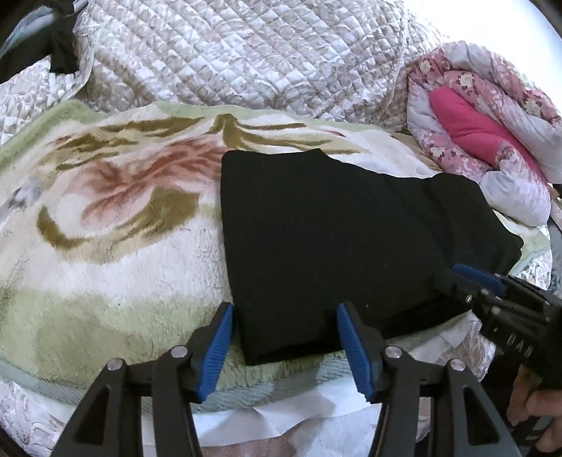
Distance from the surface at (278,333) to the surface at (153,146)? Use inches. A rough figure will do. About 12 in.
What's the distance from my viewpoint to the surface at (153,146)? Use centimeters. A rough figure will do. Somewhere near 28 cm.
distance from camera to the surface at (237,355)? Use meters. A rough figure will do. That's 0.10 m.
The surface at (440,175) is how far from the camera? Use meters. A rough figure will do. It's about 0.30 m away.
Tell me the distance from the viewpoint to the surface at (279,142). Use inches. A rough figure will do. Around 13 in.
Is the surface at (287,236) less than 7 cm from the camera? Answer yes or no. No.
